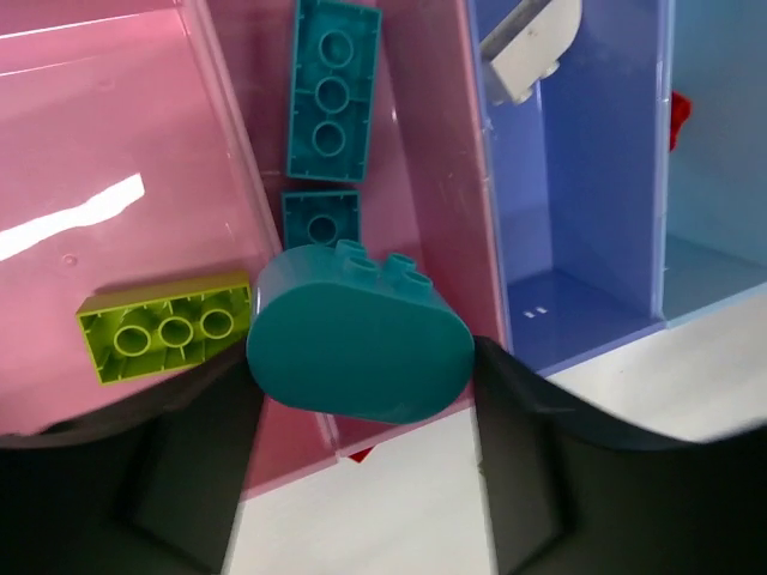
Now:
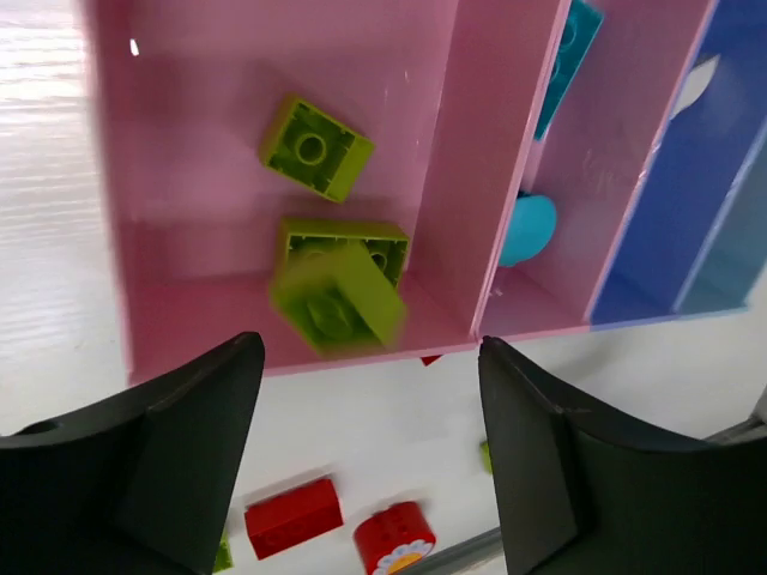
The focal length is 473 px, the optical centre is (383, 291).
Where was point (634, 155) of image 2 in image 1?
[466, 148]
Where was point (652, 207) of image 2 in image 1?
[587, 187]
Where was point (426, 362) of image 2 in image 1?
[357, 459]
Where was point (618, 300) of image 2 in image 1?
[576, 321]
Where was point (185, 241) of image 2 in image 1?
[3, 411]
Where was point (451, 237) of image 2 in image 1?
hidden
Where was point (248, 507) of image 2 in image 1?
out of view
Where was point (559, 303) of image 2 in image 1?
hidden
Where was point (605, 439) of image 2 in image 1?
on the gripper
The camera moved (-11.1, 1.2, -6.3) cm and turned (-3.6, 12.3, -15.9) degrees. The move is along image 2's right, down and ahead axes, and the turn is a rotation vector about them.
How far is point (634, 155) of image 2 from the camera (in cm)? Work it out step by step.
Match in image 1: (466, 148)
Lens distortion: small
Without the rotation = (466, 148) rotated by (3.6, -12.3, 15.9) degrees = (405, 133)
Shift in x = 405 - 634 = -229 px
Pixels from centre = 405 - 383 = 22 px
Depth = (focal length * move right - pixels from centre * move ahead) / shift = (473 * (-11.1) - 22 * (-6.3)) / (-229) = (-5250.3 - (-138.6)) / (-229) = -5111.7 / (-229) = 22.3 cm
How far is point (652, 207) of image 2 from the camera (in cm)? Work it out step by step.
Match in image 1: (587, 187)
Lens distortion: small
Without the rotation = (587, 187) rotated by (3.6, -12.3, 15.9) degrees = (501, 207)
Shift in x = 501 - 652 = -151 px
Pixels from centre = 501 - 383 = 118 px
Depth = (focal length * move right - pixels from centre * move ahead) / shift = (473 * (-11.1) - 118 * (-6.3)) / (-151) = (-5250.3 - (-743.4)) / (-151) = -4506.9 / (-151) = 29.8 cm
